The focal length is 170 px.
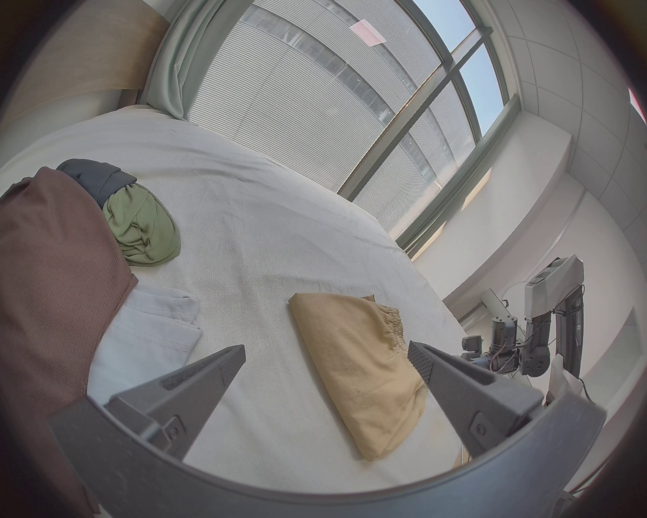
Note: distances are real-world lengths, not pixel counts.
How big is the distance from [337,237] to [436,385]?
22.05 inches

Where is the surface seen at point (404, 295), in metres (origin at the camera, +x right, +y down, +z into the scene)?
(0.294, 0.129, 0.590)

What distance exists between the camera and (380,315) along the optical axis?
328 millimetres

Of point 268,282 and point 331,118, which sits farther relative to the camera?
point 331,118

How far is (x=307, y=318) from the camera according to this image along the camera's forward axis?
0.24 m

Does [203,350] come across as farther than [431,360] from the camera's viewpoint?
Yes

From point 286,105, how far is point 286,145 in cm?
26.2

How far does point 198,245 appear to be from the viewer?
0.23 m

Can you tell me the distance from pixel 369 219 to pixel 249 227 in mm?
1195

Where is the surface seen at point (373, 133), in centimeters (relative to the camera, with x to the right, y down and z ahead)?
(40.4, -101.2, 118.7)

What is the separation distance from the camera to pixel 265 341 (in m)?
0.20

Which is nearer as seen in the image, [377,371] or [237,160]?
[377,371]

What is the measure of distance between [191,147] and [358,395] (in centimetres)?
75.5

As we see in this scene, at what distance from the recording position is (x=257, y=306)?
0.23m

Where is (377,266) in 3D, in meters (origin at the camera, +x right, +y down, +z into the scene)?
(0.205, 0.025, 0.640)

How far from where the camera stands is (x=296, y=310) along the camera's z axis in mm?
249

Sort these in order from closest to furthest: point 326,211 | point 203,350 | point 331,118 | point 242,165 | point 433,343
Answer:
point 203,350 → point 433,343 → point 242,165 → point 326,211 → point 331,118

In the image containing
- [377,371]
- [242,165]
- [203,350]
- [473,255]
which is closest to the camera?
[203,350]

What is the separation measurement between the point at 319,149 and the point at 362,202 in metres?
0.62

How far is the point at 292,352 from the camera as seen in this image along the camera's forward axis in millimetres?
211

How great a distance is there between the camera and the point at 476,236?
4.863ft

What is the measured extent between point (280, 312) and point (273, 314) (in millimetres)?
11

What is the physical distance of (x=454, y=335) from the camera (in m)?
0.63
